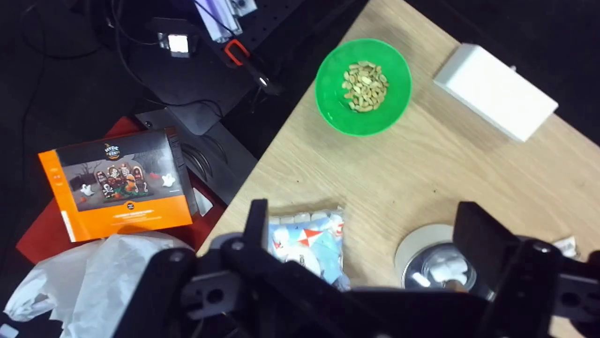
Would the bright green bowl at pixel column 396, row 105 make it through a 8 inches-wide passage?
Yes
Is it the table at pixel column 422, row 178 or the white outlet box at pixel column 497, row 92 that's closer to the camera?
The closer one is the white outlet box.
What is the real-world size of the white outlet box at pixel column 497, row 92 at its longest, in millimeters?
Around 184 millimeters, longest side.
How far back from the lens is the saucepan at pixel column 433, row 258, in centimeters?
64.5 centimeters, roughly.
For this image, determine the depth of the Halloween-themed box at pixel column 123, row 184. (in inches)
34.1 inches or so.
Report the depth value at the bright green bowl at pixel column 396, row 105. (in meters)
Estimated at 0.586 meters.
